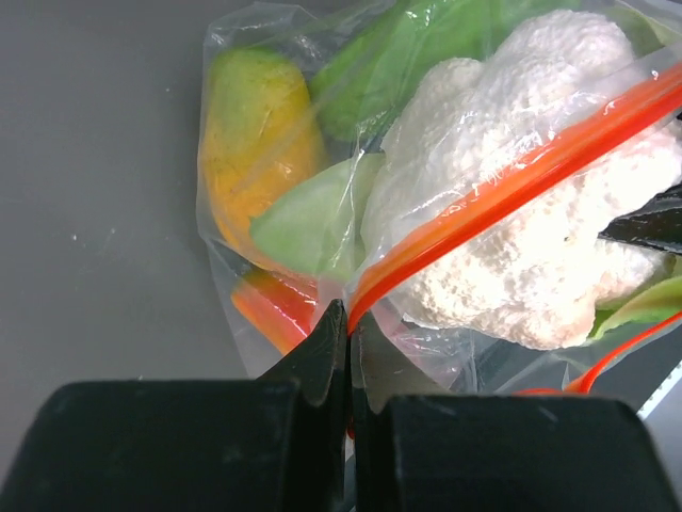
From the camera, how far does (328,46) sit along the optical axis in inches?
9.31

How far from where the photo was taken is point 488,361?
29.6 cm

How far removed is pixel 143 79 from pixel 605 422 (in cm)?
26.6

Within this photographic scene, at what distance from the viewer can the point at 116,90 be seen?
0.755 ft

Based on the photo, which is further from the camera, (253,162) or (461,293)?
(253,162)

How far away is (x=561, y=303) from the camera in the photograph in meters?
0.133

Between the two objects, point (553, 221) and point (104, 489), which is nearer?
point (104, 489)

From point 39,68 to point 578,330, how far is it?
287 millimetres

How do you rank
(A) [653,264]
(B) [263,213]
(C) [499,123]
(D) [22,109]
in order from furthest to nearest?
(D) [22,109], (B) [263,213], (A) [653,264], (C) [499,123]

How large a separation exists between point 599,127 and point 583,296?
0.055 metres

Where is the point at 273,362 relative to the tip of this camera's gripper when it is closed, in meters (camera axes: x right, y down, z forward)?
(-0.048, 0.048, 0.117)

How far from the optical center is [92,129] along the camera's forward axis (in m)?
0.231

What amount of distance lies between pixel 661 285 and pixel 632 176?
0.150 ft

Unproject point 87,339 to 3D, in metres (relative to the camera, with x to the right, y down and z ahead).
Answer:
(-0.154, 0.049, 0.245)

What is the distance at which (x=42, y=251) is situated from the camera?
0.234 m

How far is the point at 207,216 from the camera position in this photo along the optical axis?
245 millimetres

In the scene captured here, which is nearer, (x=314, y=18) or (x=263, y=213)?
(x=263, y=213)

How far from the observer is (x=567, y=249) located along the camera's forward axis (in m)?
0.123

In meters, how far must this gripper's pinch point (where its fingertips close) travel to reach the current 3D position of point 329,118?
0.102

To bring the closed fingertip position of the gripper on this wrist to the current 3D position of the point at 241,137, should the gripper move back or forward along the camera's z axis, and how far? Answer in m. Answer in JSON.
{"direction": "forward", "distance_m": 0.043}

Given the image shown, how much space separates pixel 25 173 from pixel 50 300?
0.072m

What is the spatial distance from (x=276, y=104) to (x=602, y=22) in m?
0.127

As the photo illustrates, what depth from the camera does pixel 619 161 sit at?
11.5 cm

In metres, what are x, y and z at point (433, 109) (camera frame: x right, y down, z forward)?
(0.028, -0.047, 0.134)

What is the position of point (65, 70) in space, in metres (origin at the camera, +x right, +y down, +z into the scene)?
(-0.153, -0.101, 0.224)

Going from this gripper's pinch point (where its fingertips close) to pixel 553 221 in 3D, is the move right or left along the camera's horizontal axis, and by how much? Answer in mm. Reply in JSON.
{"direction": "right", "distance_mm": 58}

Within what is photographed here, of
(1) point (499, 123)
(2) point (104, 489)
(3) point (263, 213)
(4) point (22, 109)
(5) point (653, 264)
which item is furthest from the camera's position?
(4) point (22, 109)
